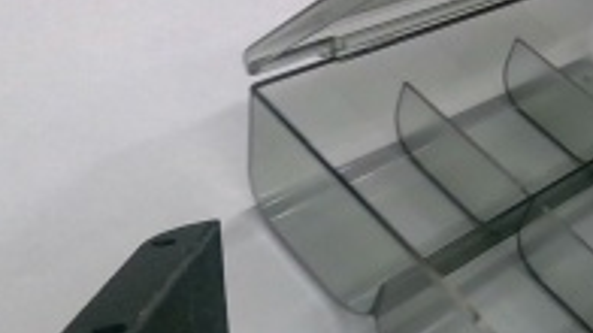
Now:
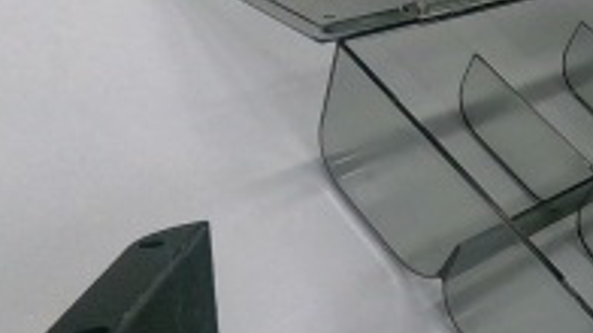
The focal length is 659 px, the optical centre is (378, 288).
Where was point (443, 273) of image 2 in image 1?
[374, 311]
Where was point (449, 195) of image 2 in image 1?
[368, 237]
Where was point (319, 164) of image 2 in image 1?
[252, 206]
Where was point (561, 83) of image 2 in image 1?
[503, 99]
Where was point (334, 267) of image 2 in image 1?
[268, 311]
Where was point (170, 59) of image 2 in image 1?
[101, 107]
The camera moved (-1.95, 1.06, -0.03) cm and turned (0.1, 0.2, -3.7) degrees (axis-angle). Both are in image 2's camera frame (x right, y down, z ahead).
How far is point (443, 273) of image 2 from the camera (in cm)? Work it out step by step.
Same point in image 1: (374, 311)
Lens distortion: small
Without the rotation = (374, 311) rotated by (-0.1, -0.2, 3.7) degrees = (370, 312)
Shift in x = 370 − 443 = -73 px
Pixels from centre = 370 − 378 = -8 px
Depth = (focal length × move right − pixels from centre × move ahead) / shift = (659 × (-1.95) − (-8) × (-0.03)) / (-73) = (-1285.05 − 0.24) / (-73) = -1285.29 / (-73) = 17.6 cm
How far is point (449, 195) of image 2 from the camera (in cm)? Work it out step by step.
Same point in image 1: (368, 237)
Lens distortion: small
Without the rotation = (368, 237) rotated by (-0.1, -0.2, 3.7) degrees = (369, 238)
Shift in x = 369 − 449 = -80 px
Pixels from centre = 369 − 378 = -9 px
Depth = (focal length × move right − pixels from centre × move ahead) / shift = (659 × (-1.95) − (-9) × (-0.03)) / (-80) = (-1285.05 − 0.27) / (-80) = -1285.32 / (-80) = 16.1 cm
